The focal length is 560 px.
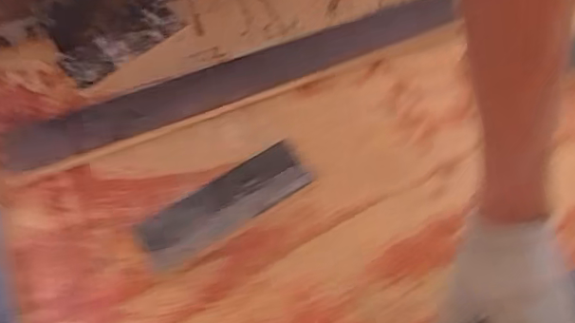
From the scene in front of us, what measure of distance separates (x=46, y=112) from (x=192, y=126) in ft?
0.558

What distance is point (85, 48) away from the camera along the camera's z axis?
0.669 metres

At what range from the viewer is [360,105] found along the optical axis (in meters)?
0.651

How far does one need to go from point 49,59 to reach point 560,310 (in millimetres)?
600

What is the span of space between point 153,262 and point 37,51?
0.308 metres

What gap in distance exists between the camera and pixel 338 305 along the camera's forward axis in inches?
20.67

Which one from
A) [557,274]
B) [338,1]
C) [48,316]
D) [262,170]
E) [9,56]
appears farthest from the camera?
[338,1]

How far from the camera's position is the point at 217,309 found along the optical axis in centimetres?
52.7

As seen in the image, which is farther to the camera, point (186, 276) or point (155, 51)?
point (155, 51)

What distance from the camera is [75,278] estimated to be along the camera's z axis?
54.0 centimetres

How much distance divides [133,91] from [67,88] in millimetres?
76

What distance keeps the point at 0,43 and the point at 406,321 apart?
55.3cm

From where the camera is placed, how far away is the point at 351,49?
68.5cm

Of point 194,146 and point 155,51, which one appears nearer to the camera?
point 194,146

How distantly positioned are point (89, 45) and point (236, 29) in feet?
0.585

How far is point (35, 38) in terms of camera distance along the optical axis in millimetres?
666

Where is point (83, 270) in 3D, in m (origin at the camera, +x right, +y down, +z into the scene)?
(-0.199, 0.106, 0.545)

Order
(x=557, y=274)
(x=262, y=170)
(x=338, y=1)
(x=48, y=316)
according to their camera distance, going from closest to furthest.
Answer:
(x=557, y=274) → (x=48, y=316) → (x=262, y=170) → (x=338, y=1)

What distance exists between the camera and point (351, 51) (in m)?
0.685

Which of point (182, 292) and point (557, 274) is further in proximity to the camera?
point (182, 292)

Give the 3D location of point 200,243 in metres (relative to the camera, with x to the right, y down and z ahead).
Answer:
(-0.084, 0.080, 0.540)

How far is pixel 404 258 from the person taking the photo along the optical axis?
0.536 m

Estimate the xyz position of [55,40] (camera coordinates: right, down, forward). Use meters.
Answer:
(-0.276, -0.144, 0.661)
